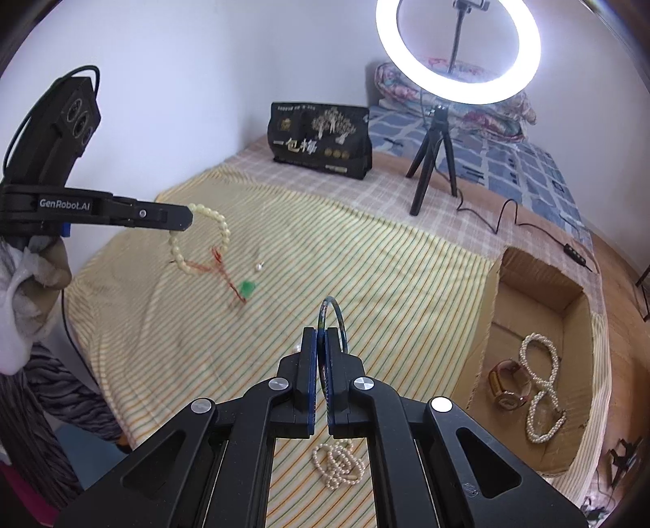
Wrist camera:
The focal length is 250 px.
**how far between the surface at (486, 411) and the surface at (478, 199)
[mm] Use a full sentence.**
The distance of the surface at (486, 411) from the surface at (478, 199) is about 425mm.

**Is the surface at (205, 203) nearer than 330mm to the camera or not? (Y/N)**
N

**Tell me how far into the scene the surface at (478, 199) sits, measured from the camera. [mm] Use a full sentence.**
From the viewpoint of this photo, the surface at (478, 199) is 441mm away.

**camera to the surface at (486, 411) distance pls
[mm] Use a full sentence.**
In camera coordinates, the surface at (486, 411) has a depth of 187mm.

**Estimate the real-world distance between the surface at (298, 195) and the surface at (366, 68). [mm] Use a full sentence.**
The straight-line distance between the surface at (298, 195) and the surface at (366, 68) is 938mm.

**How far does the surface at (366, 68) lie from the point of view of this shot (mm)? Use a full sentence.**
The surface at (366, 68) appears at a camera distance of 869mm.

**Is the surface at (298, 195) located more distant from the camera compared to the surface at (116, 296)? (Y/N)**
Y

